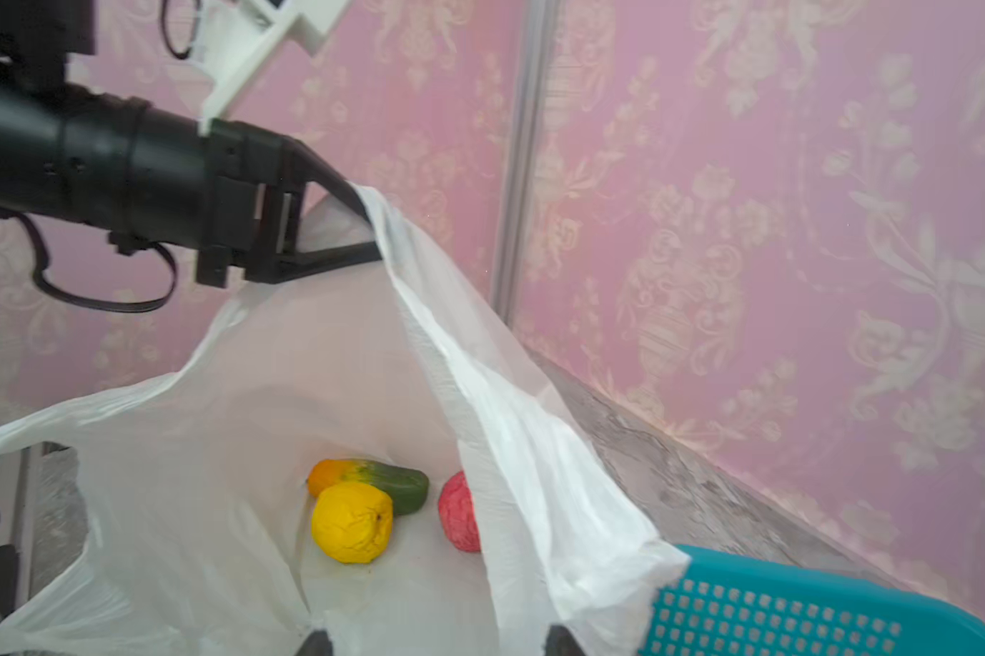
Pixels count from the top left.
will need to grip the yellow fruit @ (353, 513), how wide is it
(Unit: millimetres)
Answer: 73 millimetres
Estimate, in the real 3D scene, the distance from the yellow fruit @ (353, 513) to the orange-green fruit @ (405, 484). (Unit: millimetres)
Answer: 75 millimetres
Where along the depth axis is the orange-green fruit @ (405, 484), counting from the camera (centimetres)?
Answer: 49.2 centimetres
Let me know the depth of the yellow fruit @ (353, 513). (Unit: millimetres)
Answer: 433 millimetres
